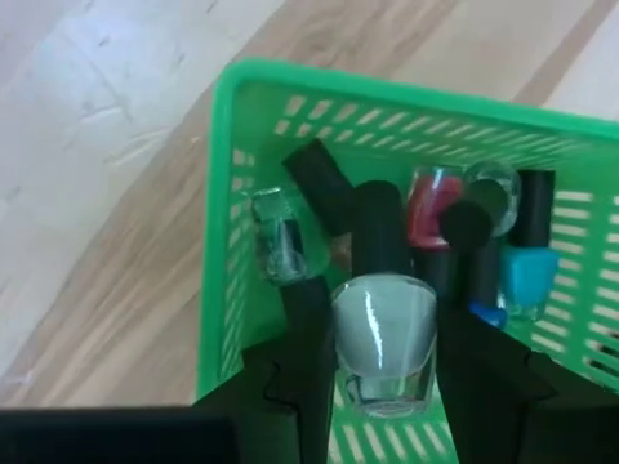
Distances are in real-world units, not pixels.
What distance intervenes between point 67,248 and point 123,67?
6.4 cm

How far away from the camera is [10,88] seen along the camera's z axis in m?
0.14

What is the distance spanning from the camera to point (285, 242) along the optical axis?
0.14 meters

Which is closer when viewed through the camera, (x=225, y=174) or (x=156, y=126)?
(x=225, y=174)

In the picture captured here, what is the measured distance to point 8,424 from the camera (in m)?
0.04

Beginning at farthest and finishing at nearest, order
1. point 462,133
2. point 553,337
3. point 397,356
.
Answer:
point 553,337, point 462,133, point 397,356

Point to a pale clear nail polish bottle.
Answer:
(384,338)

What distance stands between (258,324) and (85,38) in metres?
0.11

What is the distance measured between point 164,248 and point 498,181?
0.403 feet

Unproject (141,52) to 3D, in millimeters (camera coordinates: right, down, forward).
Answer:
(-55, -59, 143)

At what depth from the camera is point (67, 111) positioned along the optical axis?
14.3 cm

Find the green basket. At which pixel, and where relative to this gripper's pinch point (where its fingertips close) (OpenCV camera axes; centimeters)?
[449, 108], offset (1.6, -5.2, -0.3)

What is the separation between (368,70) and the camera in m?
0.16

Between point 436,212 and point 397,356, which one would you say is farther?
point 436,212

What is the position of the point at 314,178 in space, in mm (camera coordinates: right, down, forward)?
(2, -18, 142)

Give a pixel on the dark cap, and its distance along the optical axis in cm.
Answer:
(378, 224), 11.0 cm

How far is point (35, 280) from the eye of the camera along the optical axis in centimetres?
15.0

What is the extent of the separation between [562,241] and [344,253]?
0.308ft

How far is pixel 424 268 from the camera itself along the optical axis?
0.506ft

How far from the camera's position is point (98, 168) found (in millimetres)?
147
